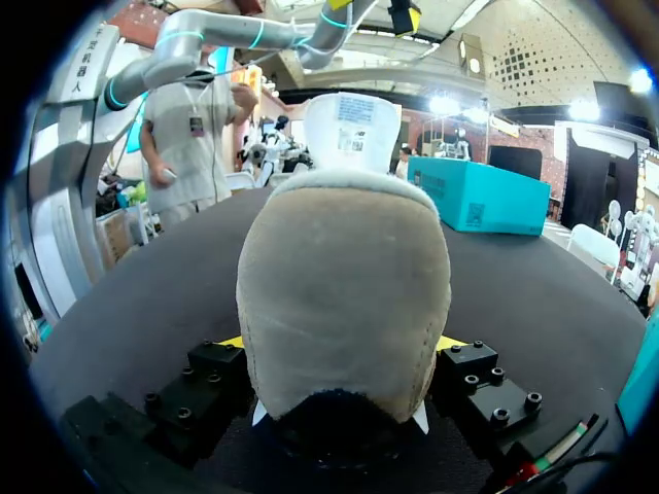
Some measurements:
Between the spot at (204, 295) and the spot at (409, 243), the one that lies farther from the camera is the spot at (204, 295).
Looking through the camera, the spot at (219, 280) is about 220 mm away.
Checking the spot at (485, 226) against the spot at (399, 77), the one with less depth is the spot at (485, 226).
